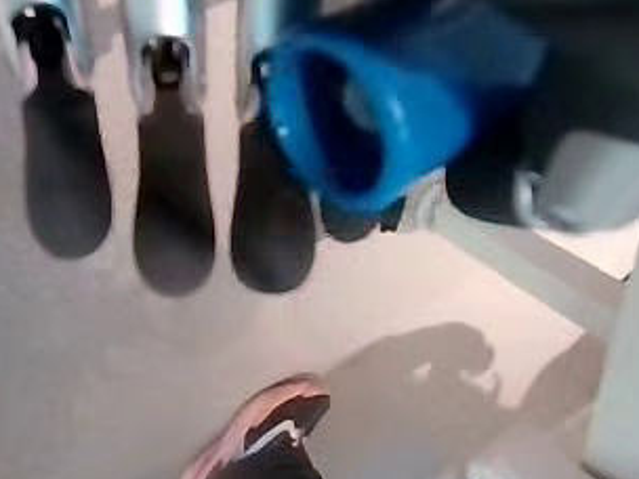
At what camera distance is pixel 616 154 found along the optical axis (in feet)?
0.264

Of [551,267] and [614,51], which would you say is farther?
[551,267]

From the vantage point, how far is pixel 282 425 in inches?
34.80

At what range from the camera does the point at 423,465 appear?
4.017ft

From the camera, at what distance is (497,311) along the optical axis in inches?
45.05

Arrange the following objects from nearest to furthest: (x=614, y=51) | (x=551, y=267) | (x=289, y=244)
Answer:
1. (x=614, y=51)
2. (x=289, y=244)
3. (x=551, y=267)

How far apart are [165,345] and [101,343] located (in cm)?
8.0

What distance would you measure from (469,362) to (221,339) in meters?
0.527

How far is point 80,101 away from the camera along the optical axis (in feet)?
0.371

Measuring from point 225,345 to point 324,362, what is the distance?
0.589 ft

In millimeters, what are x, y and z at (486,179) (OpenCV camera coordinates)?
(24, -8, 99)

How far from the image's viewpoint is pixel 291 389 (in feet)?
2.966

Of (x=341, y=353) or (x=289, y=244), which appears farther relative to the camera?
(x=341, y=353)

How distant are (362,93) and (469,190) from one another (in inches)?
0.87

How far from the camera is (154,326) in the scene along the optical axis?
752 millimetres

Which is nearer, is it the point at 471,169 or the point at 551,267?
the point at 471,169

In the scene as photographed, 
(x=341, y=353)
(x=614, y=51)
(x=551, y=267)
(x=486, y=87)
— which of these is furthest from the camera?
(x=341, y=353)

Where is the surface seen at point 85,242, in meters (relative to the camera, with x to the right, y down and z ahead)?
(-0.045, 0.001, 0.120)

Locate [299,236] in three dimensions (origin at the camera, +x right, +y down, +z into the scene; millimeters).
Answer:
(-4, 0, 115)

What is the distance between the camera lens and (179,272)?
118mm

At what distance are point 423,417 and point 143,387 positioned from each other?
56.9 centimetres

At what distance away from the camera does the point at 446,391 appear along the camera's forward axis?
45.68 inches

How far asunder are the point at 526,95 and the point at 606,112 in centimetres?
1.5
